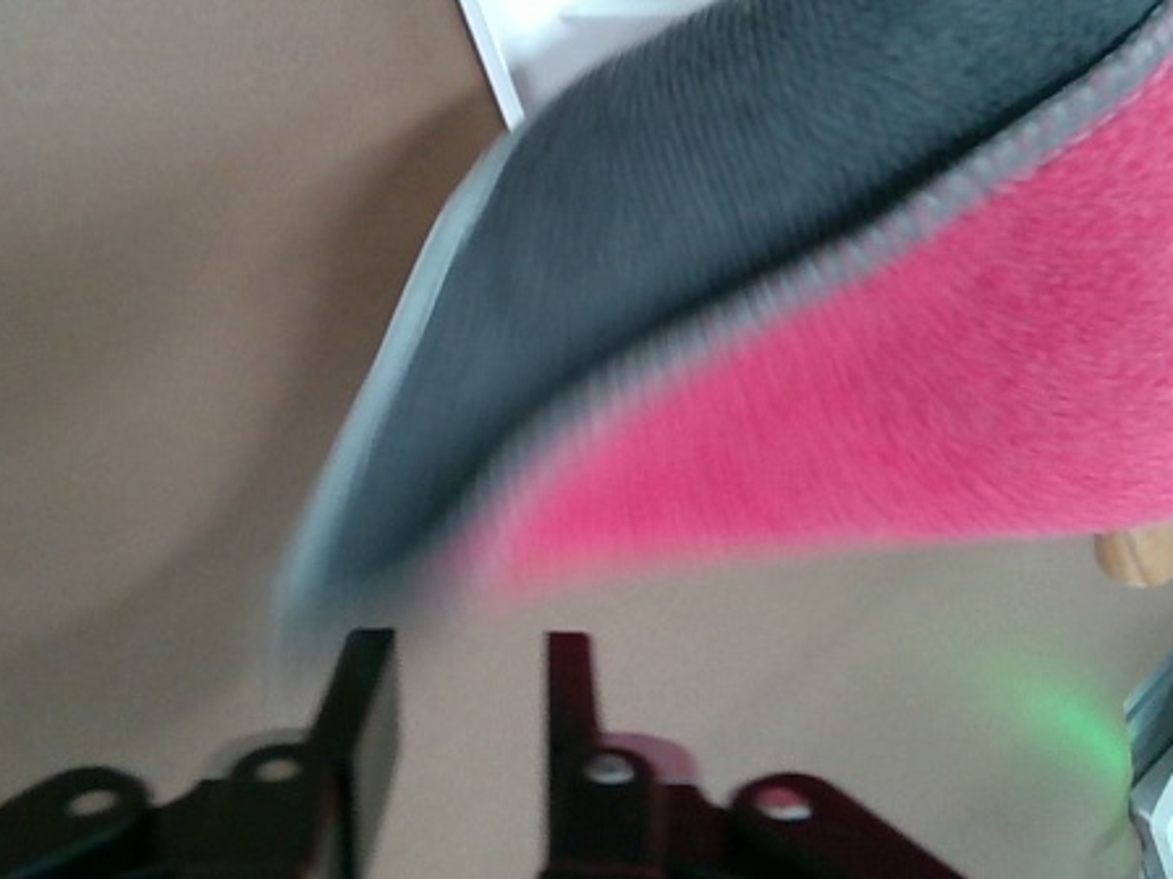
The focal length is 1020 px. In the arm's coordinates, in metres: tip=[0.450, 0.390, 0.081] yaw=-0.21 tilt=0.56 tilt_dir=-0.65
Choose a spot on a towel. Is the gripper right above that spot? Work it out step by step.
Towel: pixel (862, 262)
Spot straight below the gripper: (307, 477)
Error right in the picture ~ 0.046 m
Error up in the picture ~ 0.072 m
Picture right, in the arm's axes = (cos(yaw), sin(yaw)) = (cos(-0.21), sin(-0.21)) = (0.978, -0.208)
Picture up, in the arm's axes = (-sin(yaw), cos(yaw)) = (0.208, 0.978)
Move = error right * picture right + error up * picture up = 0.046 * (0.978, -0.208) + 0.072 * (0.208, 0.978) = (0.060, 0.061) m
Goal = tip + move = (0.450, 0.390) + (0.060, 0.061) = (0.510, 0.451) m
Distance to move = sqrt(0.060**2 + 0.061**2) = 0.086 m
Lined up (within 0.02 m)? 0.086 >= 0.02, so no
